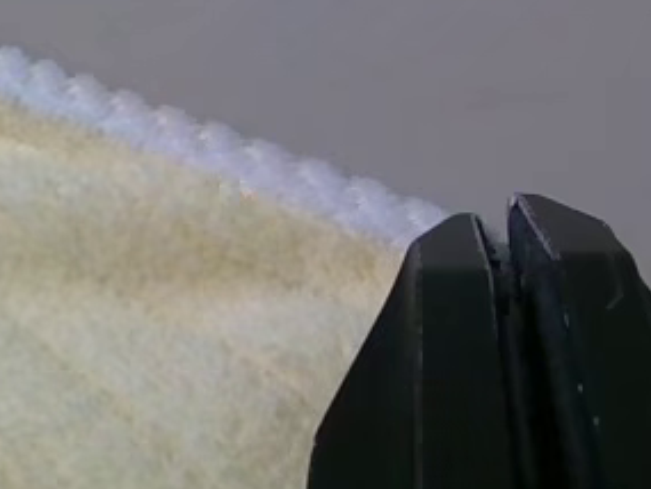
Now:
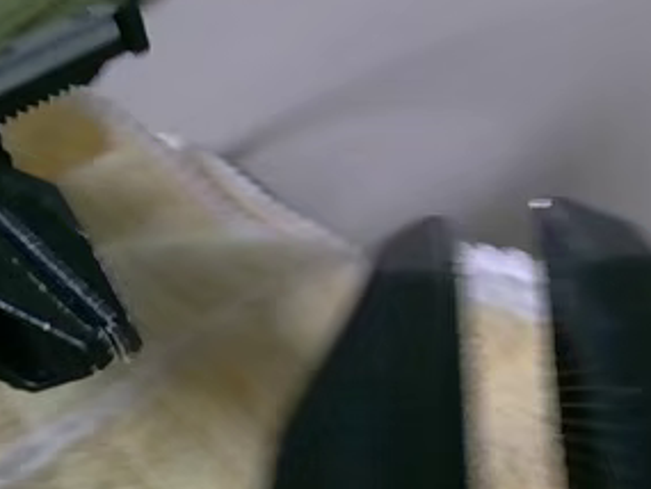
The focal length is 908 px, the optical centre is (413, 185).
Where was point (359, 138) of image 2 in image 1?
out of view
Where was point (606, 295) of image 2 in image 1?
on the gripper
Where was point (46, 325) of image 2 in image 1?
out of view
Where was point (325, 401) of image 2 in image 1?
on the gripper
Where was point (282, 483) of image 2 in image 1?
on the gripper
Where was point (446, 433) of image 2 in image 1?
on the gripper
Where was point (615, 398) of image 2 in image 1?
on the gripper
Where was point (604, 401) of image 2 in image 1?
on the gripper
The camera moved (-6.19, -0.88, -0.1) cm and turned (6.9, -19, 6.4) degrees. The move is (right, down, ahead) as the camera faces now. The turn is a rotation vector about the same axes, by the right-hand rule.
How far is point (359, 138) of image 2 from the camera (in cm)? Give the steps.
Same point in image 1: out of view, so can't triangulate
Estimated depth ≈ 27.7 cm
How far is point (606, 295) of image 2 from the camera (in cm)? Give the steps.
Same point in image 1: it moves with the camera, so can't triangulate
Estimated depth ≈ 7.5 cm
